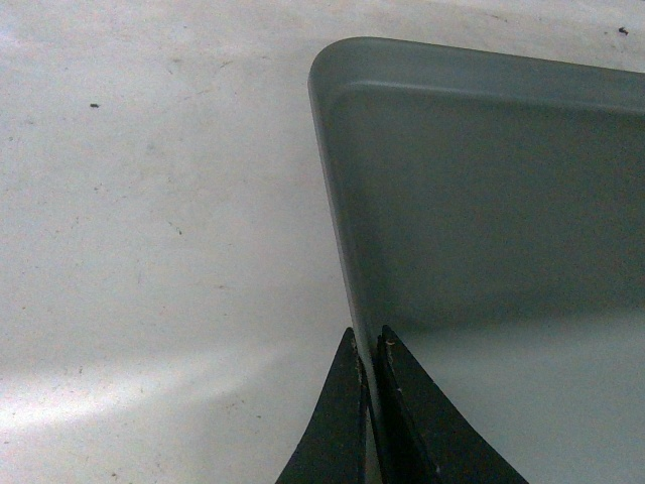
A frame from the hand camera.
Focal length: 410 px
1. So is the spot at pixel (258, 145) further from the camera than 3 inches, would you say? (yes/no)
Yes
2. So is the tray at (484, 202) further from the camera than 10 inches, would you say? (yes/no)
No
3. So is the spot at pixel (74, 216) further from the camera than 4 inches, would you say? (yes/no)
Yes
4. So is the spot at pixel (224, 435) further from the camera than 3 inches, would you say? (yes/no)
Yes
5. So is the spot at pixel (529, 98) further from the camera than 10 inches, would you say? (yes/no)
No
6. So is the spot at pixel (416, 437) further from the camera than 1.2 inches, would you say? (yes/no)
Yes
